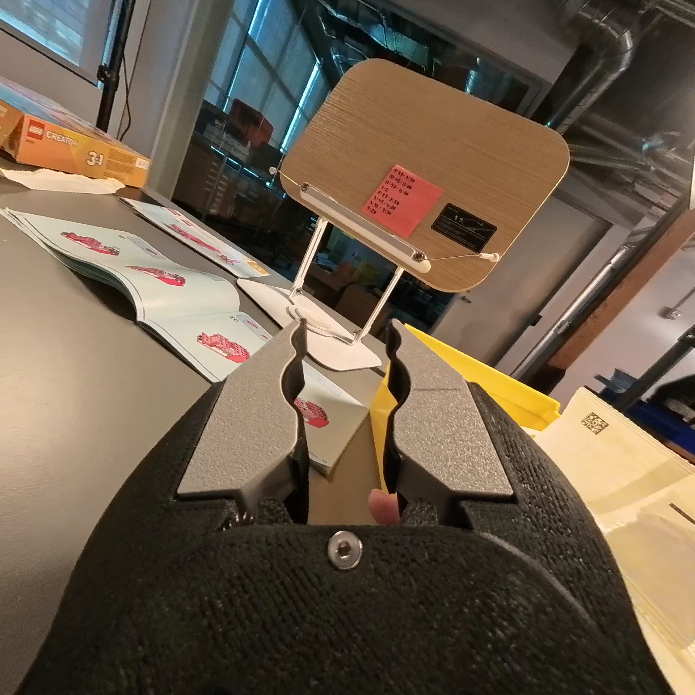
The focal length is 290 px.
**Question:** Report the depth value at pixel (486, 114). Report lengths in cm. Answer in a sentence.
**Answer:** Seen from the camera, pixel (486, 114) lies at a depth of 37.6 cm.

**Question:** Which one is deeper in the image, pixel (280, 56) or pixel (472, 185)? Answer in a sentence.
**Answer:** For pixel (472, 185) versus pixel (280, 56), the deeper object is pixel (280, 56).

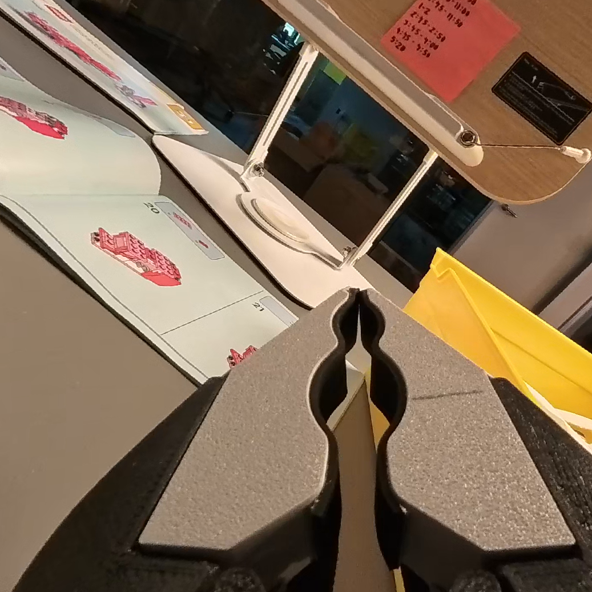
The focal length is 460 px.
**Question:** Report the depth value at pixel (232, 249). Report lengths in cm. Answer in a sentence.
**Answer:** Seen from the camera, pixel (232, 249) lies at a depth of 36.1 cm.

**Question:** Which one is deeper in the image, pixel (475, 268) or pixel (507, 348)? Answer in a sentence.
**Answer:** For pixel (507, 348) versus pixel (475, 268), the deeper object is pixel (475, 268).

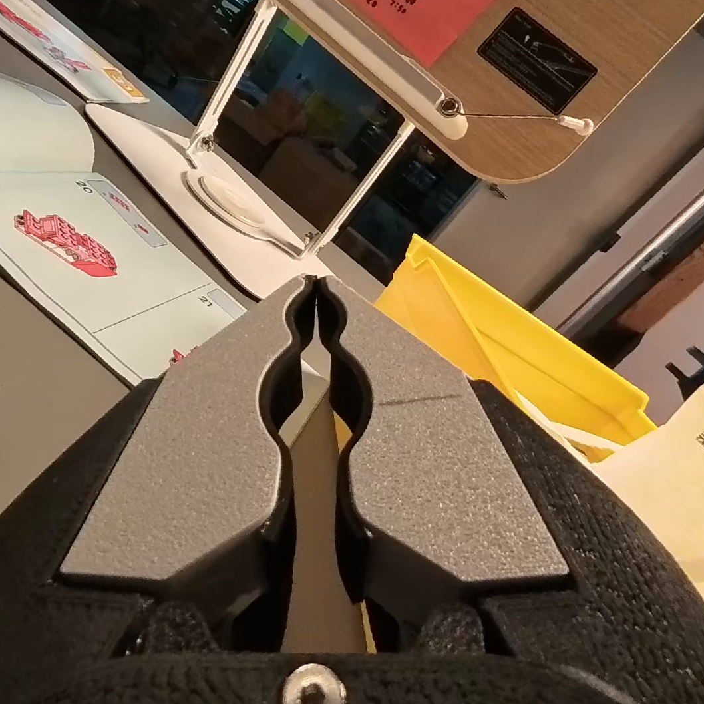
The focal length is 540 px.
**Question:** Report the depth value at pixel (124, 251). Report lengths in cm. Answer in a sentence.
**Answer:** Seen from the camera, pixel (124, 251) lies at a depth of 27.6 cm.

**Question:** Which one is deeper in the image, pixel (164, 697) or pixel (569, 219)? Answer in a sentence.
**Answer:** For pixel (569, 219) versus pixel (164, 697), the deeper object is pixel (569, 219).

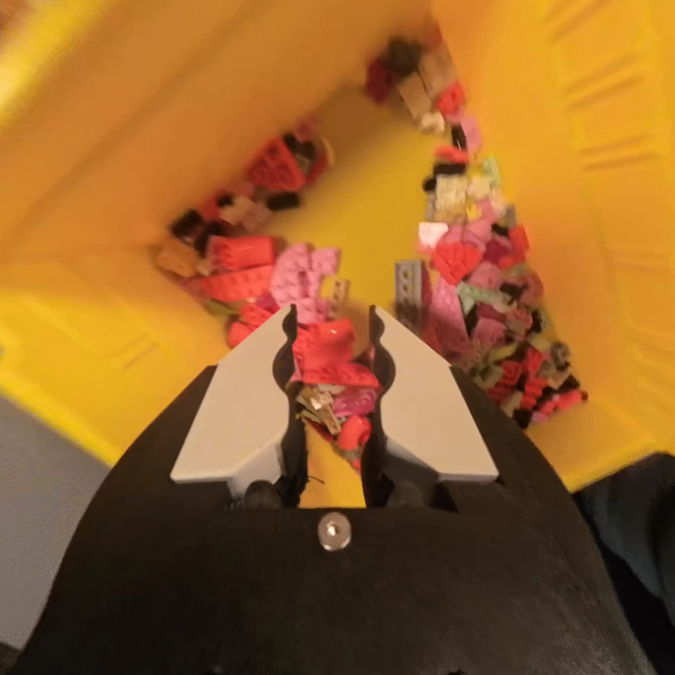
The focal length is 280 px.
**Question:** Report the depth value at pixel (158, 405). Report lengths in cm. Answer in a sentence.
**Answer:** Seen from the camera, pixel (158, 405) lies at a depth of 11.6 cm.

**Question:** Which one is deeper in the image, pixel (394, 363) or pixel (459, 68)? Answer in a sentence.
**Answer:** For pixel (459, 68) versus pixel (394, 363), the deeper object is pixel (459, 68).

